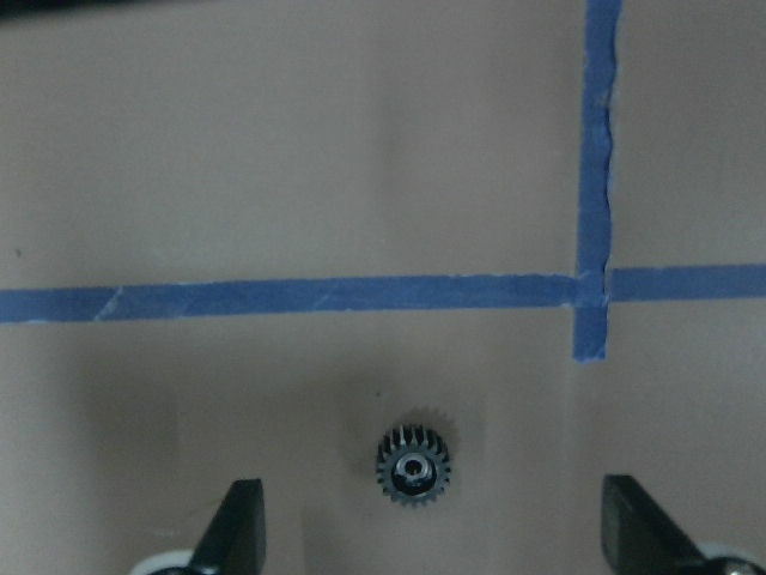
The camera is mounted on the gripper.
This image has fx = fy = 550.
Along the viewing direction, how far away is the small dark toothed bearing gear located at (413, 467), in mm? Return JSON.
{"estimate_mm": 167}
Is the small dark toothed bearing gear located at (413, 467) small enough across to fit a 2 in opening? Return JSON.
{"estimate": true}
